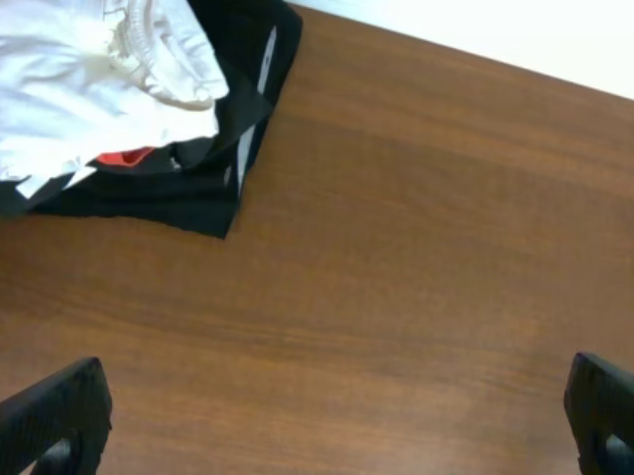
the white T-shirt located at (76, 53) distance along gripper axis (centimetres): 35.2
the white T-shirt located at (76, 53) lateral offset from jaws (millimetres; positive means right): -230
